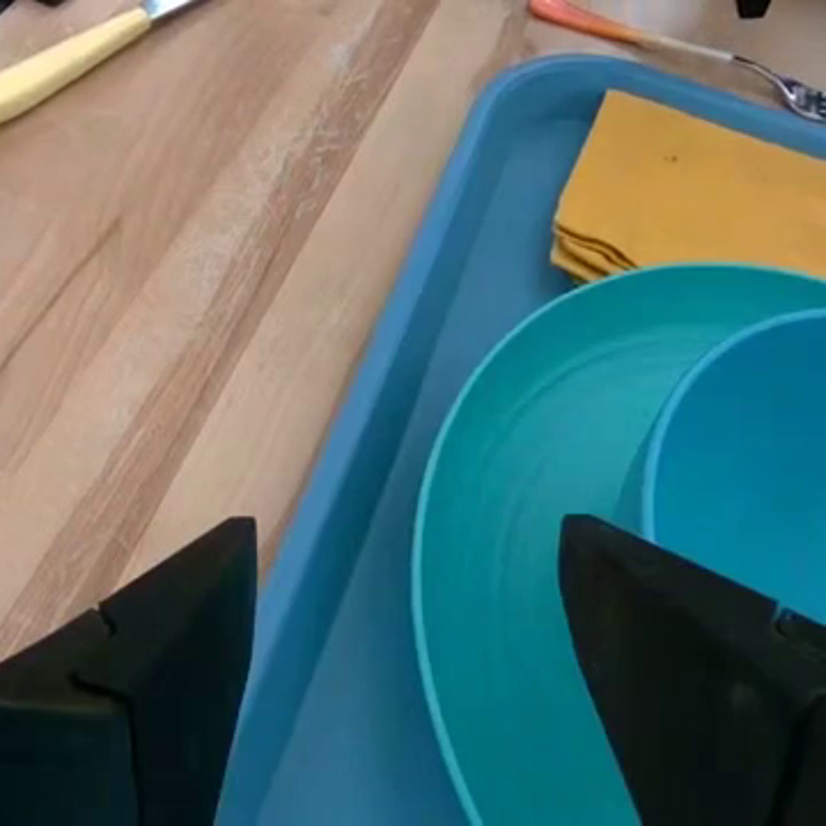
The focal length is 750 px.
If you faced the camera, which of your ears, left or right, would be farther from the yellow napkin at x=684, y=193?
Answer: Right.
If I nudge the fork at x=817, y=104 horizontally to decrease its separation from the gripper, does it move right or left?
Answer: Left.
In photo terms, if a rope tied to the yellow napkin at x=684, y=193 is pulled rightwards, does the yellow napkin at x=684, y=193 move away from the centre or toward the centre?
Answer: Away from the centre.
